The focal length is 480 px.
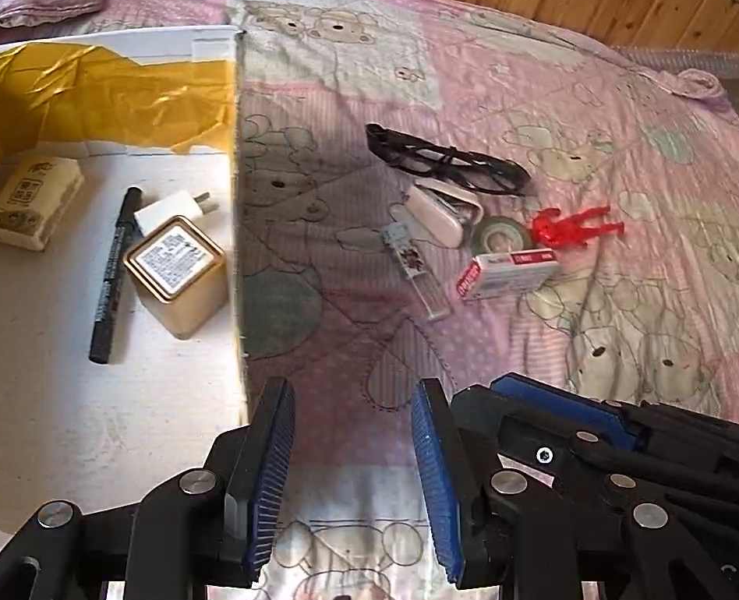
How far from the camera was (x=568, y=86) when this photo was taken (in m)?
0.552

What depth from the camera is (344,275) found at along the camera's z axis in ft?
1.111

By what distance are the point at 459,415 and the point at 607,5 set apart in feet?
2.336

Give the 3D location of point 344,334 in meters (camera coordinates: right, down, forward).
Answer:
(-0.016, 0.023, 0.318)

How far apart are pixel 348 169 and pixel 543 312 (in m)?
0.197

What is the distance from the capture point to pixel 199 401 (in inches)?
10.76

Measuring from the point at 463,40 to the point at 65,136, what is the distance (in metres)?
0.482

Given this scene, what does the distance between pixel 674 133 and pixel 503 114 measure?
0.322 meters

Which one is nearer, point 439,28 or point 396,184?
point 396,184

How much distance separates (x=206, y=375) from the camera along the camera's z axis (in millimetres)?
282

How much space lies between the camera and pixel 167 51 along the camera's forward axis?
0.892ft

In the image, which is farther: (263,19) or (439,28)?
(439,28)

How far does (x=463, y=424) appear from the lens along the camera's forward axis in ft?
0.503

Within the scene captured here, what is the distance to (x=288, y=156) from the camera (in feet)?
1.257

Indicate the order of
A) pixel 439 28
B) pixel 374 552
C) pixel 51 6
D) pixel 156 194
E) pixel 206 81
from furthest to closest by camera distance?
pixel 439 28
pixel 51 6
pixel 156 194
pixel 206 81
pixel 374 552

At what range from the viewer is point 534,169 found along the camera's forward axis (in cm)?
44.3

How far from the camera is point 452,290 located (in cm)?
35.2

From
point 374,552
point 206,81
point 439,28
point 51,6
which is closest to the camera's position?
point 374,552

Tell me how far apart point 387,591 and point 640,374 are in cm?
25.6

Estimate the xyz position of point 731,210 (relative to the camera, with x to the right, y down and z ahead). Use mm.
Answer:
(500, -112, 514)

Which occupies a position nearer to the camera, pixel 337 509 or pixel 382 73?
pixel 337 509

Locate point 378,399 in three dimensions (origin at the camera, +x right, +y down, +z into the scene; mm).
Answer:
(6, 63, 298)

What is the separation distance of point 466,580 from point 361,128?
401 millimetres
